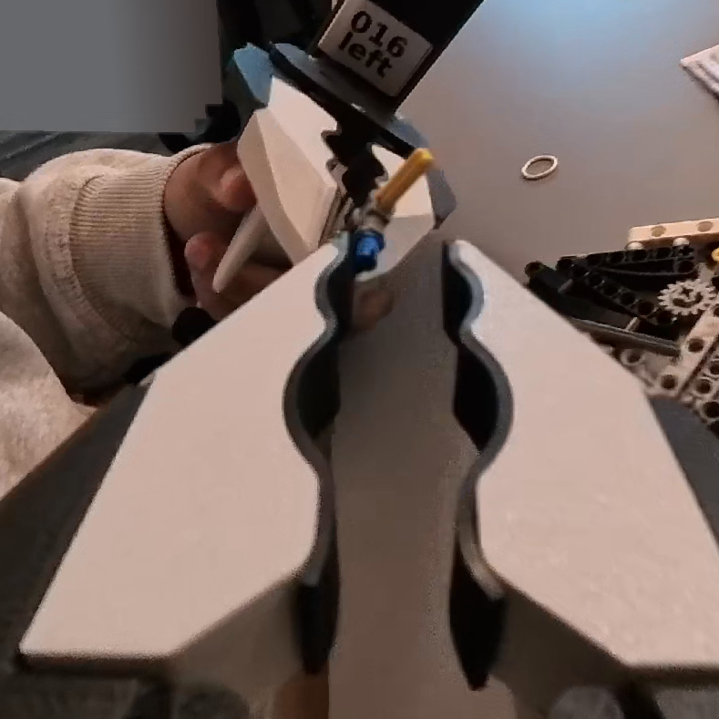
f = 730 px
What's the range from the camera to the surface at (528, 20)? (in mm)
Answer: 439 mm or so.
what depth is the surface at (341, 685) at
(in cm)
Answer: The depth is 21.0 cm.
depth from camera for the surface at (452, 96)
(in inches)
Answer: I'd estimate 16.3 in.
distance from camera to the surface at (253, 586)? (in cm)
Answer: Its depth is about 7.2 cm.
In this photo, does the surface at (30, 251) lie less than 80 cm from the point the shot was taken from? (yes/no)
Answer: Yes.
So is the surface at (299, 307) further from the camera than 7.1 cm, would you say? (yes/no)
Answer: Yes.
